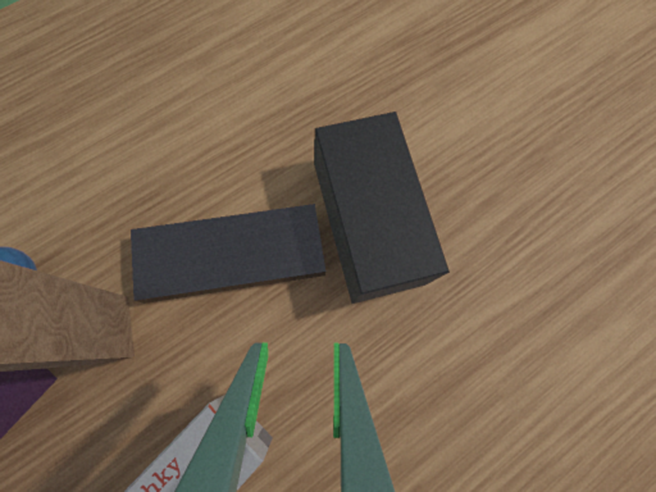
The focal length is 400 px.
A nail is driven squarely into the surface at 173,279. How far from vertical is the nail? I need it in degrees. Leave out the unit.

0

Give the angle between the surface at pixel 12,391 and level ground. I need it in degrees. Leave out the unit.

90

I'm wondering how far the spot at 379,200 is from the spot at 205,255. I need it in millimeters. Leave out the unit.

85

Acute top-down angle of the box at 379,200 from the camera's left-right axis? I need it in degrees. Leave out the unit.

76

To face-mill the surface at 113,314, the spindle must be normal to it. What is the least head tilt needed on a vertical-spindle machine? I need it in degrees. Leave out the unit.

90

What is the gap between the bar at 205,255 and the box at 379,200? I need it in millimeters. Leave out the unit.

6

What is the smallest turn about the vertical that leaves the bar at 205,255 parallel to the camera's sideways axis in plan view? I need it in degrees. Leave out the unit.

9

